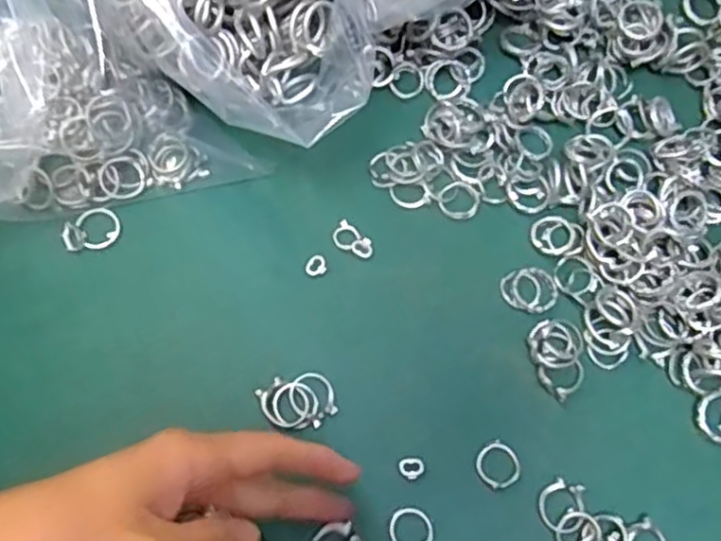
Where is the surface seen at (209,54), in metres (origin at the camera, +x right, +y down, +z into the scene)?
(-0.071, -0.102, 0.346)

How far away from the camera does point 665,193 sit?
37.6 centimetres

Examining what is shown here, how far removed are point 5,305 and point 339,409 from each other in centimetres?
17.2

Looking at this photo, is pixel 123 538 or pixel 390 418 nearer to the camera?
pixel 123 538

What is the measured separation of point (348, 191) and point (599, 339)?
0.486ft

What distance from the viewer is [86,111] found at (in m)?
0.368

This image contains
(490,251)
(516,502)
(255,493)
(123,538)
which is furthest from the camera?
(490,251)

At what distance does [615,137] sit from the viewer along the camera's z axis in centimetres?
40.2

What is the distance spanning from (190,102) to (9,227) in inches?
4.41

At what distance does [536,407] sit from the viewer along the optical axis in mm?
351

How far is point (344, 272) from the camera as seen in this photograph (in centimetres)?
37.2

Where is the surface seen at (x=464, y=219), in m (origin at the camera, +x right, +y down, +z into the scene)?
(0.054, -0.026, 0.382)

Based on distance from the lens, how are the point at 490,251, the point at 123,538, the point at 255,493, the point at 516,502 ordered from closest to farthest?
the point at 123,538 < the point at 255,493 < the point at 516,502 < the point at 490,251

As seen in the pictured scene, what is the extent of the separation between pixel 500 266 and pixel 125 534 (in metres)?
0.220

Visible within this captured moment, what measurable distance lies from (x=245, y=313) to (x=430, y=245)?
101mm

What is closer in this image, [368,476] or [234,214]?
[368,476]

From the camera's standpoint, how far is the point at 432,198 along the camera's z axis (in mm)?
385

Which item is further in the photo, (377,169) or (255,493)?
(377,169)

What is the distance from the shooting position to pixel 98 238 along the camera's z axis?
0.373m

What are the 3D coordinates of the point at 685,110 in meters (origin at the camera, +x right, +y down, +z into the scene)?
(0.180, -0.089, 0.407)

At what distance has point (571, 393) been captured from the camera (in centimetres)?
35.2

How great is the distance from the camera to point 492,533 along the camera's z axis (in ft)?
1.083

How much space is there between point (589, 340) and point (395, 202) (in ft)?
0.397
